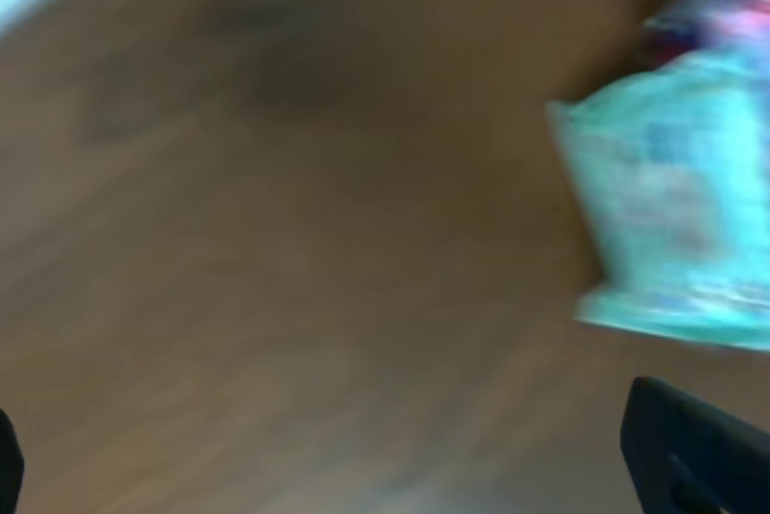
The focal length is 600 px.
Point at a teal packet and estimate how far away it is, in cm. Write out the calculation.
Location: (667, 139)
Edge pixels: (635, 76), (719, 345)
Apparent span = √((719 − 635)² + (345 − 76)²) = 282 px
Real span ≈ 12.0 cm
Depth = focal length × real span / apparent span = 600 × 12.0 / 282 = 25.5 cm
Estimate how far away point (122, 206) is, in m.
0.33
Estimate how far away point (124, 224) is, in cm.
32.4
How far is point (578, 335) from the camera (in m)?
0.28
